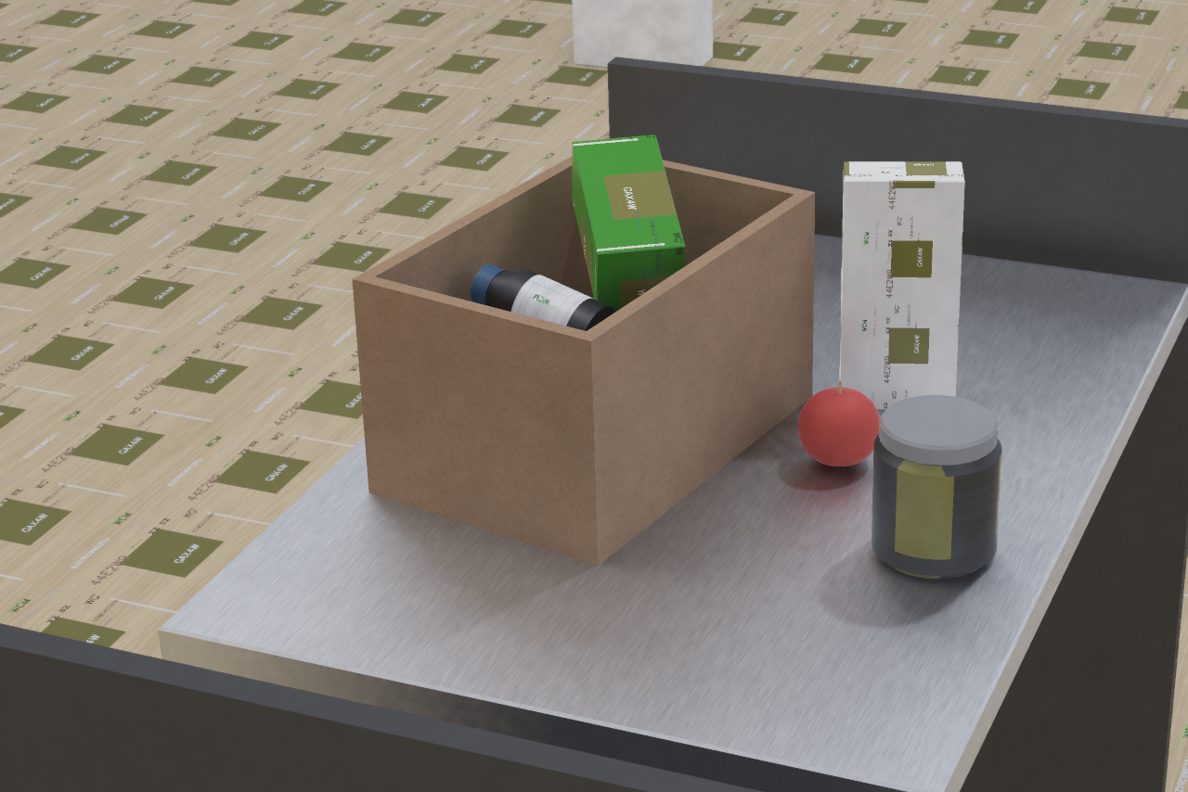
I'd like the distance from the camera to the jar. about 1.61 meters
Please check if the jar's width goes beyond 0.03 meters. yes
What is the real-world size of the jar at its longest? about 0.12 meters
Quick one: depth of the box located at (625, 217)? about 1.76 meters
